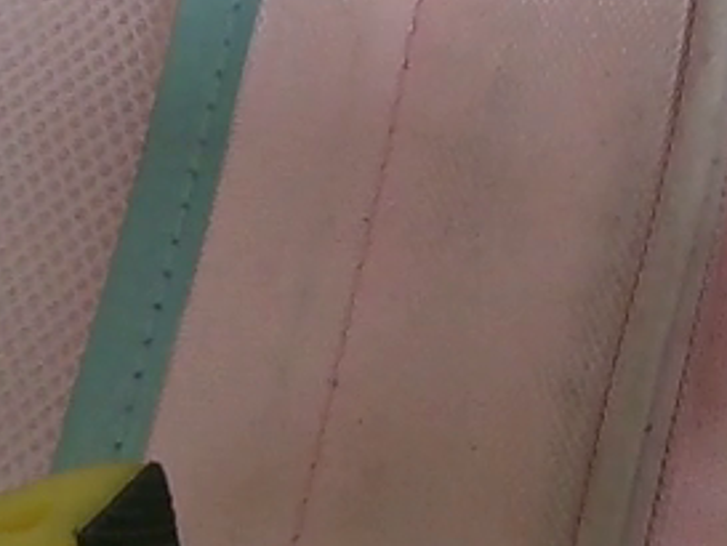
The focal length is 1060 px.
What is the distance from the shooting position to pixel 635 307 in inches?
4.48

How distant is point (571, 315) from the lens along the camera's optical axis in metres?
0.12

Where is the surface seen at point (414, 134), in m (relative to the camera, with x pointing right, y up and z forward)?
(0.006, 0.016, 0.117)

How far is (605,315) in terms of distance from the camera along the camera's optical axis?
0.376ft

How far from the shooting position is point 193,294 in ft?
0.39

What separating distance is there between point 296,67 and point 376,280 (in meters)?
0.03

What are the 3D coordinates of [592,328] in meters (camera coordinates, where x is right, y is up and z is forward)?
(0.025, -0.006, 0.115)

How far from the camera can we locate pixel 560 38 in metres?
0.11

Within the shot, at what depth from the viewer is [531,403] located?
0.12 meters

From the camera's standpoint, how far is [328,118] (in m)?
0.12

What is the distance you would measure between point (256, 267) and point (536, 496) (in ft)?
0.13

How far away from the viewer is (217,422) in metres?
0.12

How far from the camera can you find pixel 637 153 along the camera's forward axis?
11.2cm

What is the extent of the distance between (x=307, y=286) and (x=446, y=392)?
0.063ft

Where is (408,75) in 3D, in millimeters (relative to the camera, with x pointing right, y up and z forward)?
(5, 22, 117)

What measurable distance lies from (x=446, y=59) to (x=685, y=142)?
0.092ft

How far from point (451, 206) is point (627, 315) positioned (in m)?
0.02

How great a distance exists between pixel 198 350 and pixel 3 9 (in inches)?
1.71
